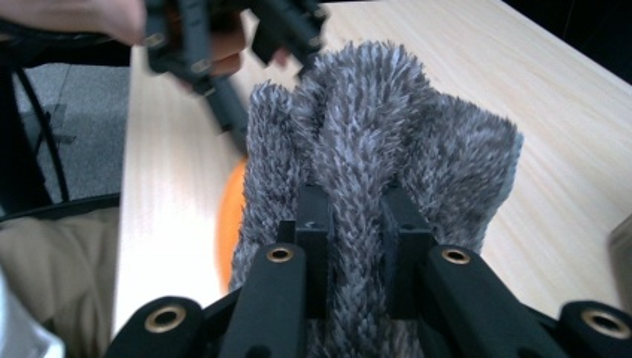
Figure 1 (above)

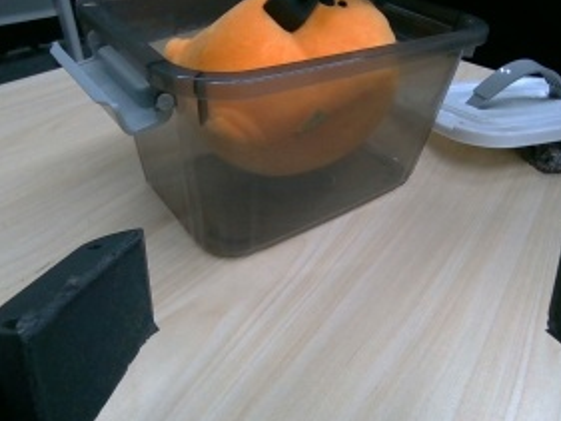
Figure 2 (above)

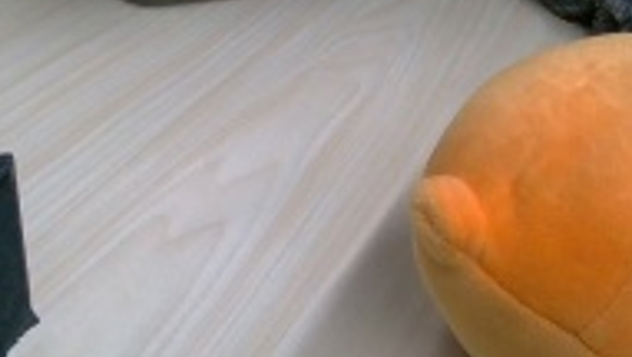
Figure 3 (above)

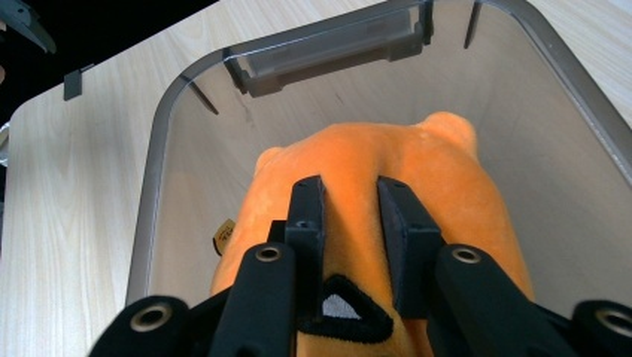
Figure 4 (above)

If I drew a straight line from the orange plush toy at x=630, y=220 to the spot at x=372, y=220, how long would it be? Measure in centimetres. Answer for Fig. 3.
12.7 centimetres.

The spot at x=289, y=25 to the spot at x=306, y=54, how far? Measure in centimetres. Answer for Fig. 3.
3.0 centimetres.

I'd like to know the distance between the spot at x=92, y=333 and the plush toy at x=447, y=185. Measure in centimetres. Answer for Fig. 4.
27.9 centimetres.

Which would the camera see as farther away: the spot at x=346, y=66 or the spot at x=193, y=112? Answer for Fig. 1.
The spot at x=193, y=112.

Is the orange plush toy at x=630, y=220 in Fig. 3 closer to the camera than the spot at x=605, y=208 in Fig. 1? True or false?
True.

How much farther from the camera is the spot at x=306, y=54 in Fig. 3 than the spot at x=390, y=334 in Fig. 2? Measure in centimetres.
13.5 centimetres.

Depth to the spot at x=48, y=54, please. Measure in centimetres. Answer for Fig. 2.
216.2 centimetres.

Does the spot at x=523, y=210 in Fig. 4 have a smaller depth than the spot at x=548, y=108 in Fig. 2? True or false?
True.

